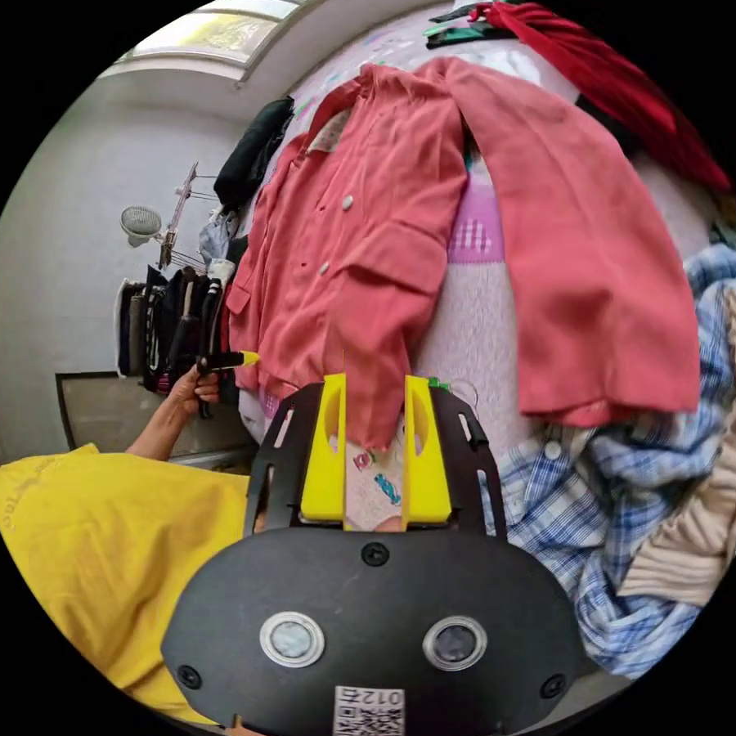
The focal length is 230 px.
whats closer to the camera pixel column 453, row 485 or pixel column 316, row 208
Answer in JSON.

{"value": "pixel column 453, row 485"}

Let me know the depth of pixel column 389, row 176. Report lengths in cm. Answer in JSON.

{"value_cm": 22.4}

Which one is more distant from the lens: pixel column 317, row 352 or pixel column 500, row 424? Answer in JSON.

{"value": "pixel column 317, row 352"}

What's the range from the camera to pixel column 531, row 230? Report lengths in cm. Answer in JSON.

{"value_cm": 13.0}

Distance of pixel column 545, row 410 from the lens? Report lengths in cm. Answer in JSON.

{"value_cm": 11.7}

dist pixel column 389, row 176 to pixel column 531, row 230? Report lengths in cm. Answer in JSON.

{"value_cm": 18.7}

